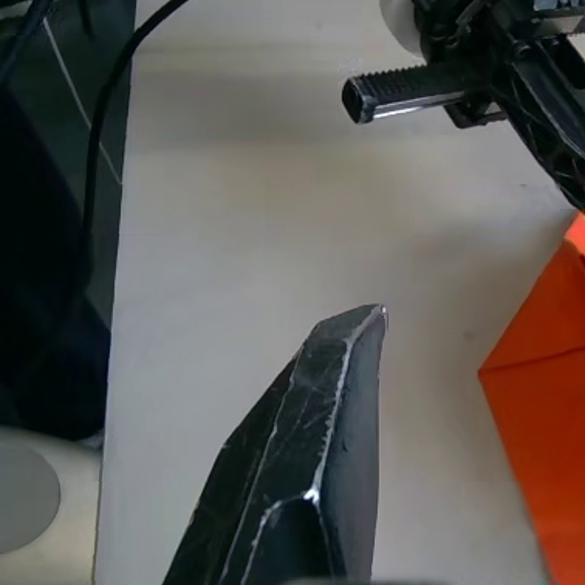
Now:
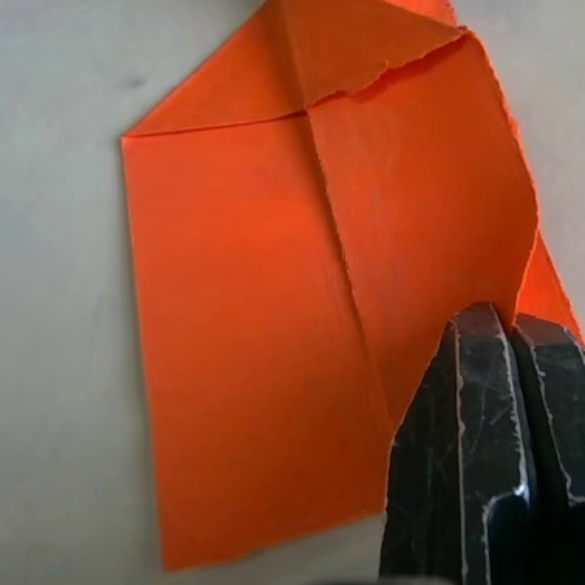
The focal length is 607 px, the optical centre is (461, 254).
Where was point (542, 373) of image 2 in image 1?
on the gripper
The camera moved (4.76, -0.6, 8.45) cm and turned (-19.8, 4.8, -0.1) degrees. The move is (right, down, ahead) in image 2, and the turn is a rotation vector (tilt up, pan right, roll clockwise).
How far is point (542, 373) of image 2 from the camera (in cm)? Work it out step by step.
Same point in image 1: it moves with the camera, so can't triangulate
Estimated depth ≈ 7.2 cm
